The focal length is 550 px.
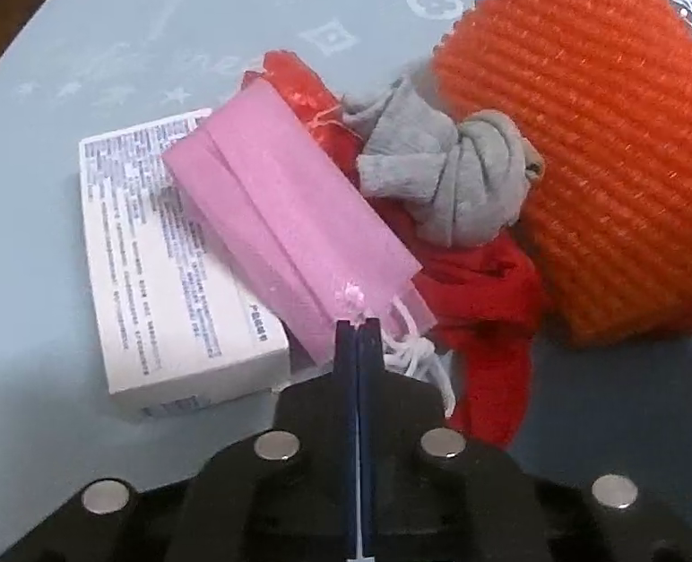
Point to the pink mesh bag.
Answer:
[286, 229]

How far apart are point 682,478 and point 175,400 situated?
180 millimetres

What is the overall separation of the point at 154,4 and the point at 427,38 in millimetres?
163

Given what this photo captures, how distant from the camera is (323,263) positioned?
6.02 inches

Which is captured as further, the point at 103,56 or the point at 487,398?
the point at 103,56

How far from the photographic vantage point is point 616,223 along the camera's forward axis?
0.539ft

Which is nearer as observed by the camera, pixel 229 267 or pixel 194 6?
pixel 229 267

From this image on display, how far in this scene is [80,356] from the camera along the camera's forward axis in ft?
0.61

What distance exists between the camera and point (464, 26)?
20.3cm

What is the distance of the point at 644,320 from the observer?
0.17 meters

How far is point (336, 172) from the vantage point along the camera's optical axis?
15.6cm

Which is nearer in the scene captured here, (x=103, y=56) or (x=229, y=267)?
(x=229, y=267)

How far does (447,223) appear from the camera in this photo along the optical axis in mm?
171

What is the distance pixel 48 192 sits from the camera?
21.8cm

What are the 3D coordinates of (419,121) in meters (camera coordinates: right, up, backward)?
(0.024, 0.050, -0.168)

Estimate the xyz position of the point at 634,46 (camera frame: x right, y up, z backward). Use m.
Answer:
(0.098, 0.075, -0.153)

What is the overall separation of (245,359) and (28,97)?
0.20 m

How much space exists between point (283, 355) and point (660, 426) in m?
0.14
